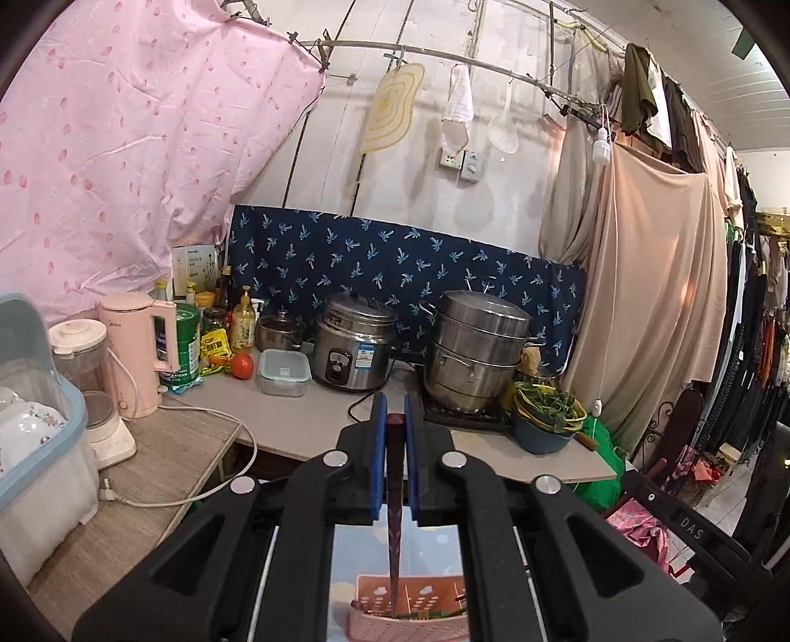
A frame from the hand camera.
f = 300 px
Query: If the pink kettle had been mistakenly moved to exactly where the rice cooker is, which way would it need to go back in the image, left or right?
Result: Left
Query: With two side-by-side cameras at this spot, which would have the smaller pixel offset between views: the rice cooker or the pink kettle?
Result: The rice cooker
Query: If the camera were focused on the rice cooker, would switching to the pink kettle mean focusing farther away?
Result: No
Query: If the pink kettle and the rice cooker traded places in a tray, with the pink kettle moving to where the rice cooker is, which way in the image would the pink kettle move, left or right?
Result: Right
